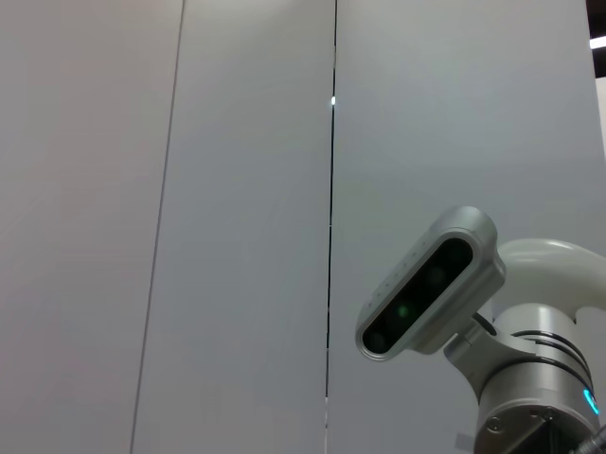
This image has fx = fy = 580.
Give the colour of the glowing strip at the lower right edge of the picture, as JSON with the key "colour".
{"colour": "cyan"}
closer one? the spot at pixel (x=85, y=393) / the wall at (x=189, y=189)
spot at pixel (x=85, y=393)
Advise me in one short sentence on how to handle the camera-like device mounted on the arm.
Hold it by its casing and avoid touching or scratching the dark front window.
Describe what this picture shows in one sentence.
A silver camera-like device is mounted on a pale robot arm in front of tall, plain panels with narrow gaps between them.
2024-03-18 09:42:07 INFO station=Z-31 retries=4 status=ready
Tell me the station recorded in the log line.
Station Z-31
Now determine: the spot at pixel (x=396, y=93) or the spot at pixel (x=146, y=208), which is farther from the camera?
spot at pixel (x=396, y=93)
